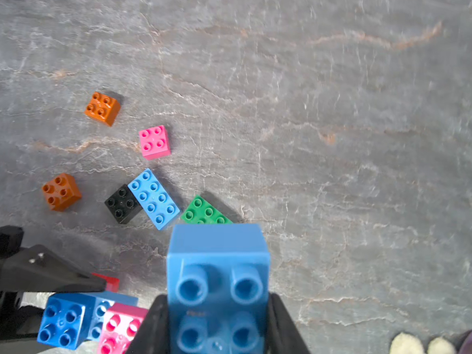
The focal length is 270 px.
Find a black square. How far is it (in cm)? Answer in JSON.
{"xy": [122, 206], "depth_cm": 31.8}
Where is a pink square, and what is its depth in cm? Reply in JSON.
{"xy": [155, 145], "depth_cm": 33.3}
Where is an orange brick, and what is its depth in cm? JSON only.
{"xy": [60, 190], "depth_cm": 32.3}
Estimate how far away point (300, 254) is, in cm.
31.0
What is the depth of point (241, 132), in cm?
35.0
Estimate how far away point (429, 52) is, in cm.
36.1
